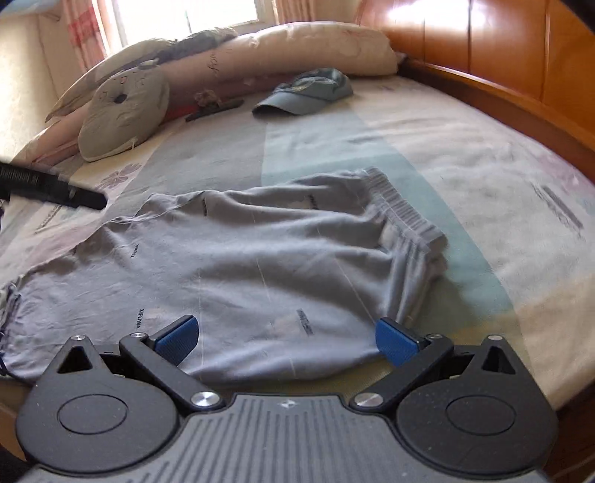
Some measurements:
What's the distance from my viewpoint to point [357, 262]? 18.1 centimeters.
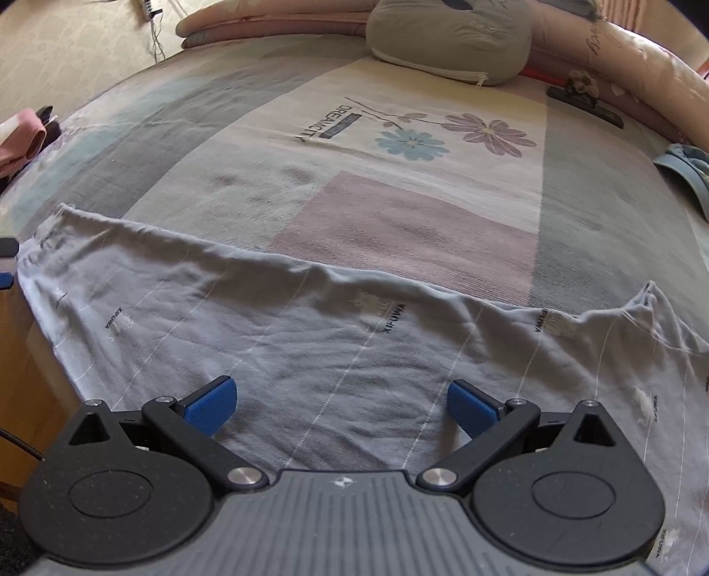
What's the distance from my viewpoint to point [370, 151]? 28.8 centimeters.
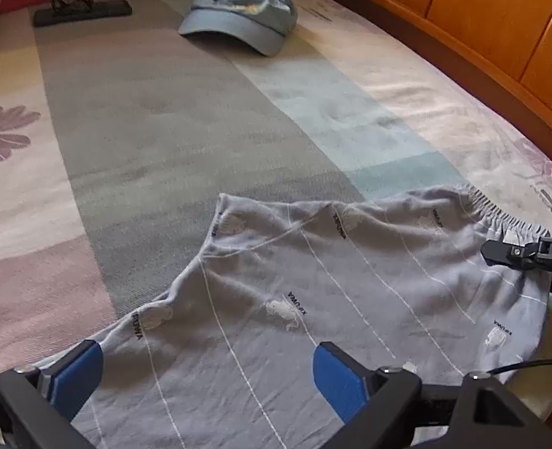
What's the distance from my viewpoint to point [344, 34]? 72.6 centimeters.
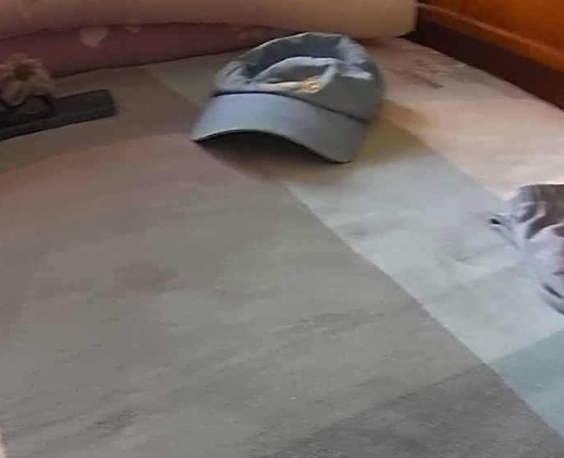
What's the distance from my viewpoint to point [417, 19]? 99.8 centimeters.
